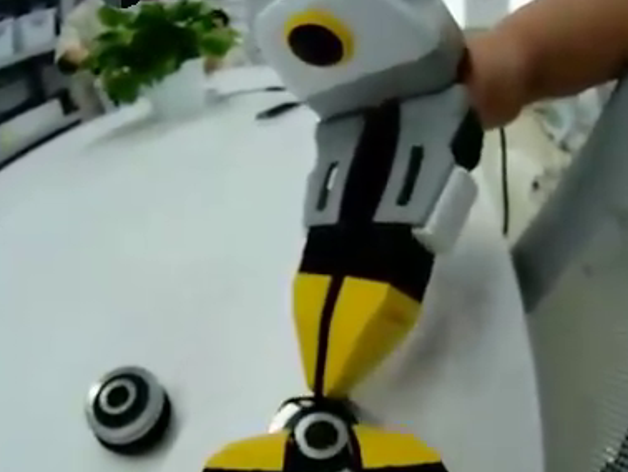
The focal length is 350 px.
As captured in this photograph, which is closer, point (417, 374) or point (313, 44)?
point (313, 44)

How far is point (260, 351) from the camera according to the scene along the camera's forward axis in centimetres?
17.6

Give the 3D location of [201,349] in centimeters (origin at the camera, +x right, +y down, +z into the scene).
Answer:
(-6.1, 6.1, 17.9)

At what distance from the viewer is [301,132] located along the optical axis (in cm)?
50.6

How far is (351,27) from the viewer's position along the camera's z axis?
0.115 m

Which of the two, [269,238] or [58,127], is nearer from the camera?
[269,238]

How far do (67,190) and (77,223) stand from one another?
15.9 cm

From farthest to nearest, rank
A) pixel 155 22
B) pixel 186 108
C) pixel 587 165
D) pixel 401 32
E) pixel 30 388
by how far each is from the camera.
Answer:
pixel 186 108, pixel 155 22, pixel 587 165, pixel 30 388, pixel 401 32

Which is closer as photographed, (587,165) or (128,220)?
(587,165)

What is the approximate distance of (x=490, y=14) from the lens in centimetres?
337.0

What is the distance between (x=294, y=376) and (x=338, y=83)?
5.39 inches

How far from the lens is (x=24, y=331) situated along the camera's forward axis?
192mm

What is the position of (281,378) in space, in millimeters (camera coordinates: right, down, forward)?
(-16, 69, 161)

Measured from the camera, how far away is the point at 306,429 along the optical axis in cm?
11.8

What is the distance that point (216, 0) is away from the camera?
10.436ft

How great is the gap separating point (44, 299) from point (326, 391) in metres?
0.246

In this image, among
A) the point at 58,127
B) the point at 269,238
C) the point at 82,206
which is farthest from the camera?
the point at 58,127

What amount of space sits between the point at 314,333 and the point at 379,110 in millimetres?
103

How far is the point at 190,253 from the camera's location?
0.258 m

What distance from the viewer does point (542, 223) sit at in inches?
8.59

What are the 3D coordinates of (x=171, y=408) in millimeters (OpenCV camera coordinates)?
(-70, 82, 147)

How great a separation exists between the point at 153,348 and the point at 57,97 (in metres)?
2.807

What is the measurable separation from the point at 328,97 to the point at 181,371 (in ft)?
0.508
